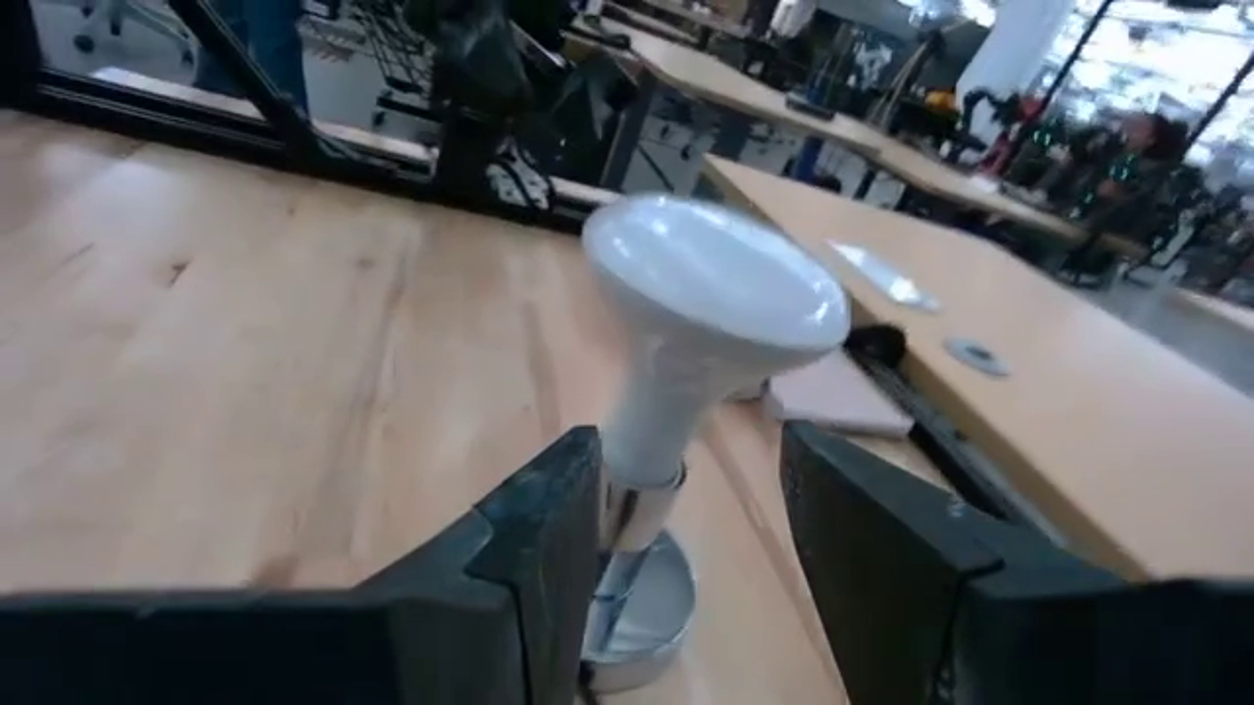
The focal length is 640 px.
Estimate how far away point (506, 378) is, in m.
0.412
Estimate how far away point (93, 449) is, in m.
0.269
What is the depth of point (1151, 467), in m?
0.587
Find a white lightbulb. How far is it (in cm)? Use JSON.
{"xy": [729, 304], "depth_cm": 18.6}
